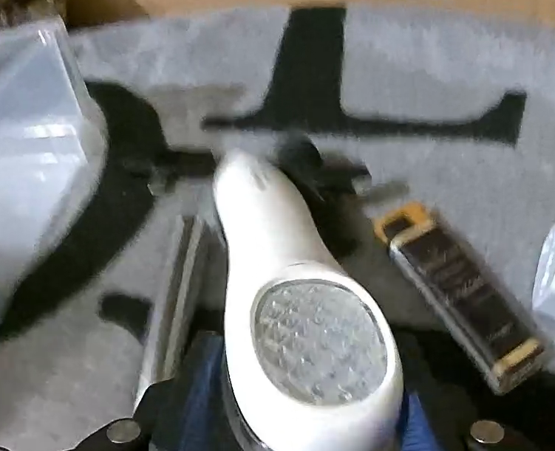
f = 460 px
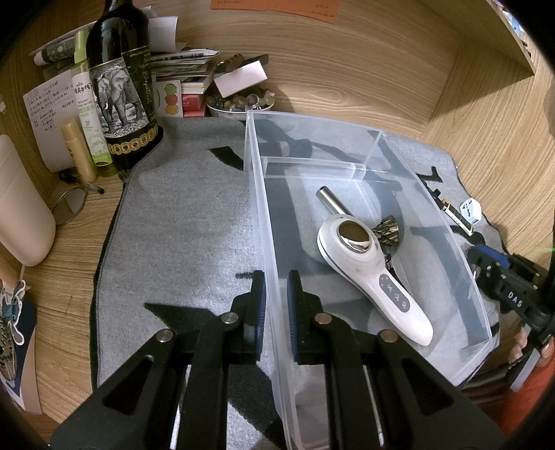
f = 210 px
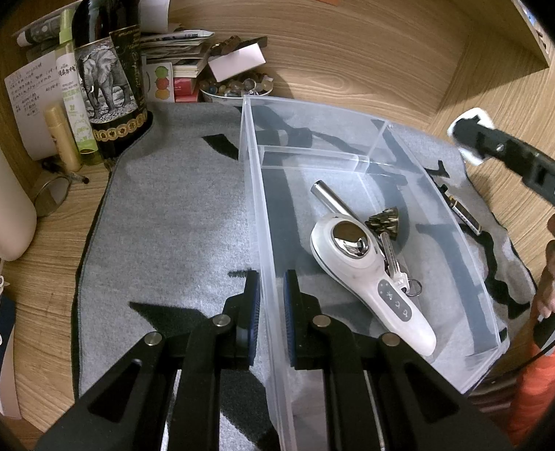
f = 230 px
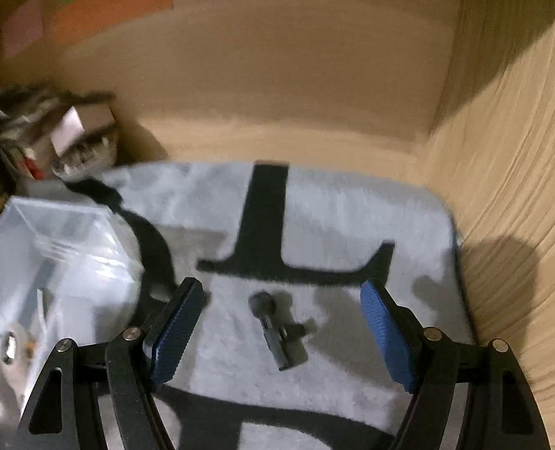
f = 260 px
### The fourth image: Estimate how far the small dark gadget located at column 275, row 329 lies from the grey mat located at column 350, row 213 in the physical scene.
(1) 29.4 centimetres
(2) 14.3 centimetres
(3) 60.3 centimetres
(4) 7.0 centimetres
(2)

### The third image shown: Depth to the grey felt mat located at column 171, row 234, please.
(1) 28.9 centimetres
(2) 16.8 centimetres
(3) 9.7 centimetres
(2)

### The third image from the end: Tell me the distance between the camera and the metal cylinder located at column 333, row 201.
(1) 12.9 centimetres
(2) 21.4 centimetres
(2)

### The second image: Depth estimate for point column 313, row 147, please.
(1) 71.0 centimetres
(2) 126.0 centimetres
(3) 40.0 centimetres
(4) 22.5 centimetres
(4)

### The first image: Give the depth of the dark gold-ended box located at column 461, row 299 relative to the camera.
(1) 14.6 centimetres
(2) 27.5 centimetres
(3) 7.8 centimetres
(1)

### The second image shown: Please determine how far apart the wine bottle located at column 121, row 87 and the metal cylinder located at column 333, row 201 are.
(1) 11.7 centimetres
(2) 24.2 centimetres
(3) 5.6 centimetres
(2)

